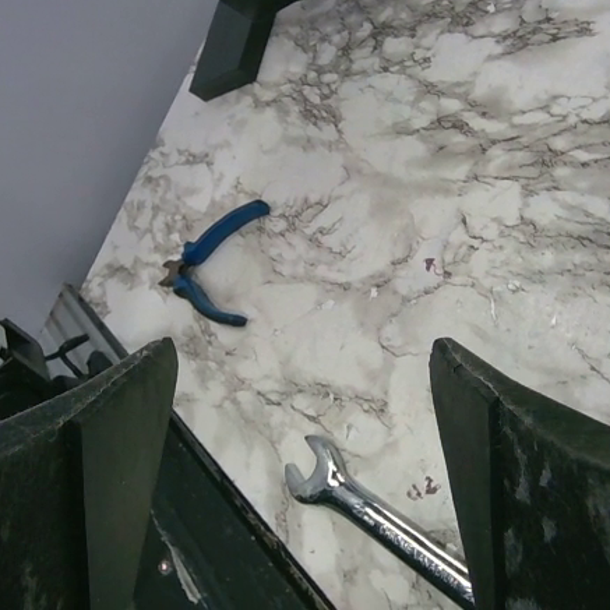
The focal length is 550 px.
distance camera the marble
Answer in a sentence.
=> That's 13.7 in.
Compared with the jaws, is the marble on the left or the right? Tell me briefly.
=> From what I can see, right.
